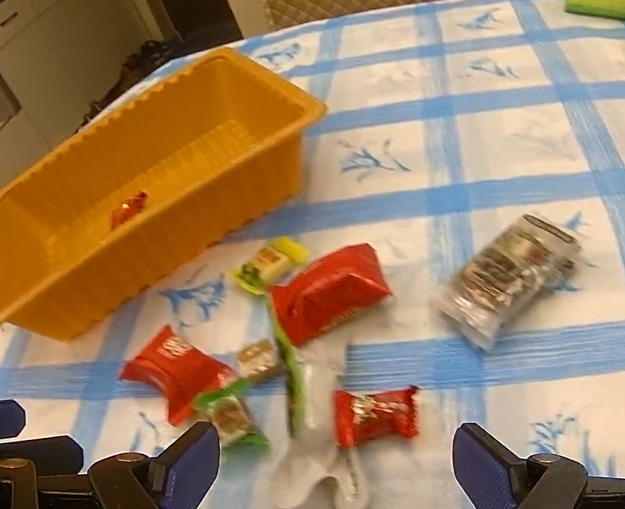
[request] Find the depth of the spot at pixel 252,403. Reply in plain English.
[reply] The distance between the lens and the spot at pixel 252,403 is 0.272 meters.
[request] What distance separates the spot at pixel 3,203 from the camera? Reply in plain English.
[reply] The spot at pixel 3,203 appears at a camera distance of 0.434 meters.
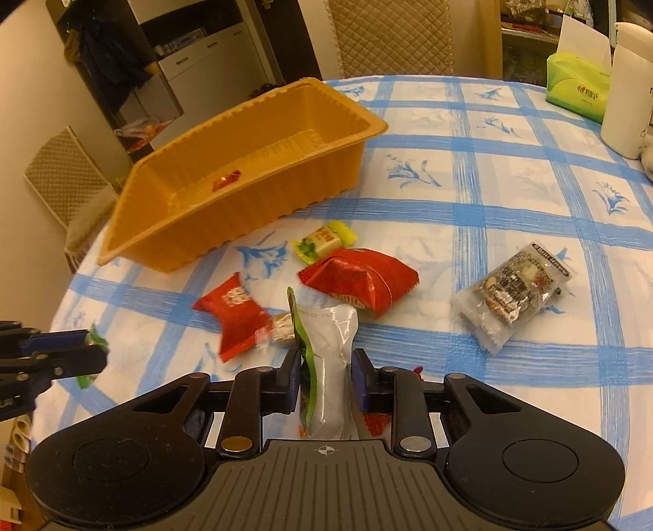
[request] Find the depth of the spot at pixel 251,423. Reply in plain English.
[reply] The distance between the lens and the spot at pixel 251,423 is 0.065 meters.
[request] What distance separates the spot at pixel 458,240 from the camera? Reply in plain English.
[reply] The spot at pixel 458,240 appears at a camera distance of 0.215 meters.
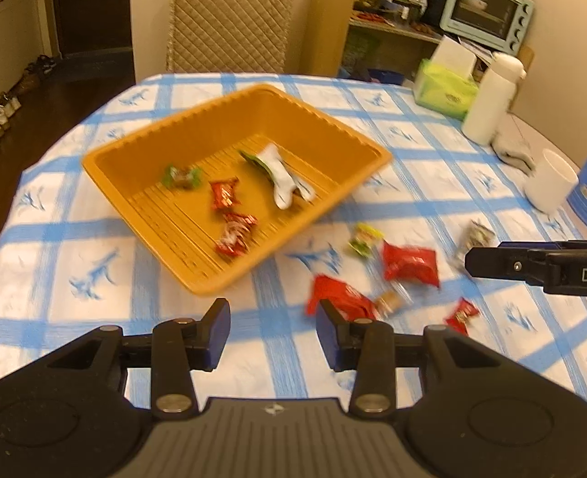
[request] Find the depth of the spot at pixel 63,38. Reply in plain English.
[reply] The distance between the lens and the spot at pixel 63,38 is 2.114 meters.
[request] What distance separates the spot at pixel 310,361 from the camera? Reply in plain English.
[reply] The spot at pixel 310,361 appears at a camera distance of 0.270 meters.
